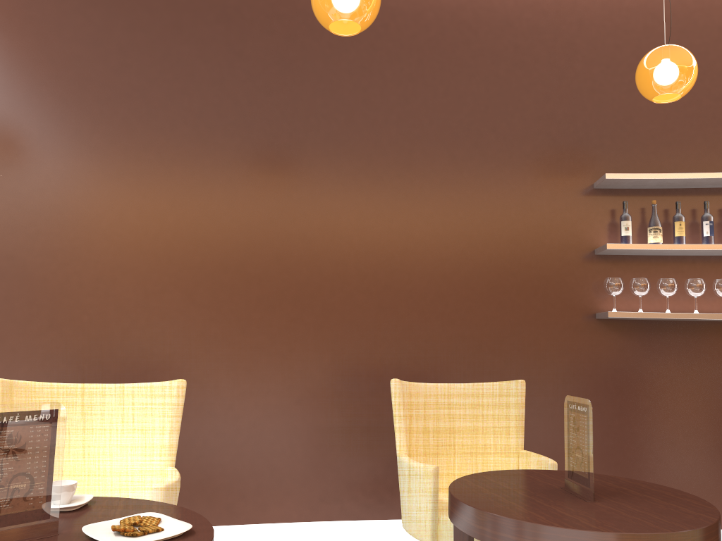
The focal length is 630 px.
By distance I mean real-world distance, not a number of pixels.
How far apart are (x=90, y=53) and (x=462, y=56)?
236cm

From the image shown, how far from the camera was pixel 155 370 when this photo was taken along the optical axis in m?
3.63

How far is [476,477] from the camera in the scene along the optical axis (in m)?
2.42

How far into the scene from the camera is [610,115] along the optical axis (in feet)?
13.8

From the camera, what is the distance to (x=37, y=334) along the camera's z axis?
3448 millimetres

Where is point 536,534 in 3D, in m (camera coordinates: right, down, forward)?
(0.51, 0.76, 1.81)

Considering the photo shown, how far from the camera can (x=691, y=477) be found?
389 cm

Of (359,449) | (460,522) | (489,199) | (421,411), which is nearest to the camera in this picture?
(460,522)

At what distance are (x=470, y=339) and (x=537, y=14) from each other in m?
2.29

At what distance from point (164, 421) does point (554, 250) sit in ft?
8.91

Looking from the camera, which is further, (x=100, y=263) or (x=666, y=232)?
(x=666, y=232)

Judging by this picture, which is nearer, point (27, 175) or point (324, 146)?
point (27, 175)

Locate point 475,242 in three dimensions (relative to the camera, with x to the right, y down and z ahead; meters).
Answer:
(0.75, -0.18, 4.11)

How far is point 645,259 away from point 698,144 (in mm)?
845

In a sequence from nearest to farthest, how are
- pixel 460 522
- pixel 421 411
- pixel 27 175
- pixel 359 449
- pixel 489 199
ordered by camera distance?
1. pixel 460 522
2. pixel 421 411
3. pixel 27 175
4. pixel 359 449
5. pixel 489 199

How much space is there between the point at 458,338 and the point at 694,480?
1694 mm

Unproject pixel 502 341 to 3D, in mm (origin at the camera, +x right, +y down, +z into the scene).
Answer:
(916, 459, 4052)

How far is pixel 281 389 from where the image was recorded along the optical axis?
12.5 feet

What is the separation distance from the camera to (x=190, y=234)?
3.76m

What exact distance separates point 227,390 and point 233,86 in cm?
188

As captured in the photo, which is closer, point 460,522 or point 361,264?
point 460,522

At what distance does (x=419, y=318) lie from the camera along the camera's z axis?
4.02 metres

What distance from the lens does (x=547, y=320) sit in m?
4.07
